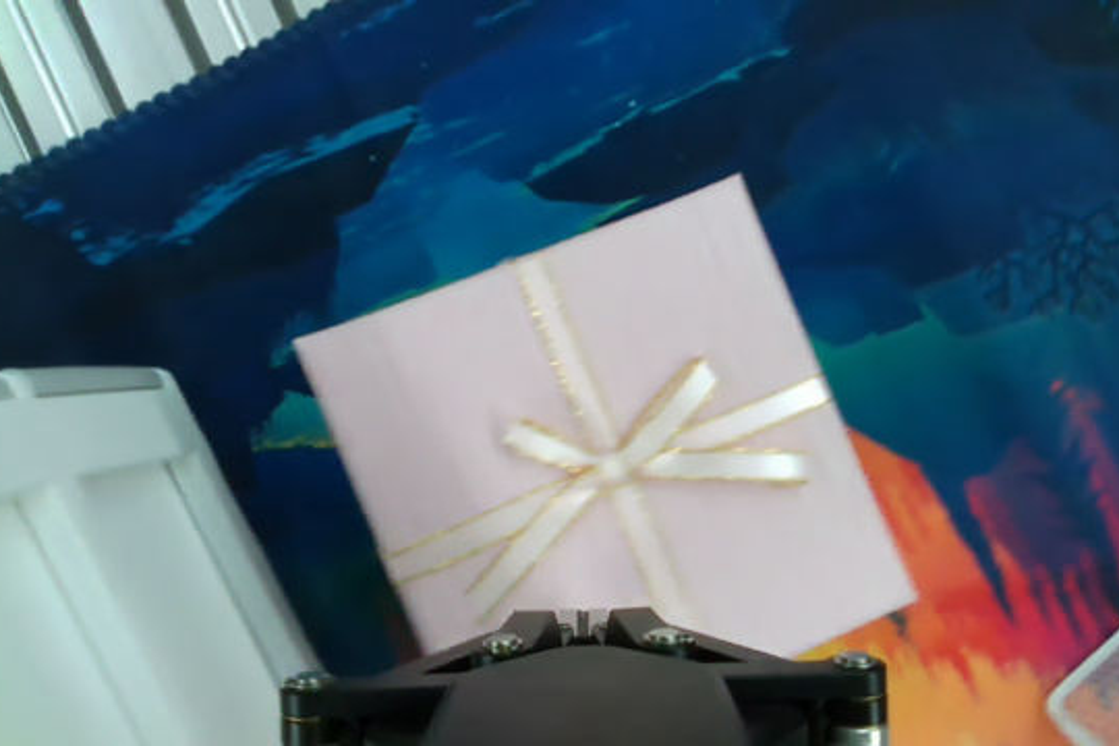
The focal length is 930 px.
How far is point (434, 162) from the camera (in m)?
0.375
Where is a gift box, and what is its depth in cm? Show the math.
Position in the image: (585, 417)
Edges: (385, 564), (823, 382)
Span in pixels = √((823 − 385)² + (564 − 382)²) = 474 px
Real span ≈ 14.7 cm
Depth = focal length × real span / span in pixels = 930 × 14.7 / 474 = 28.8 cm
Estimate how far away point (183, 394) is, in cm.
38.1
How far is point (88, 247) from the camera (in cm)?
38.0
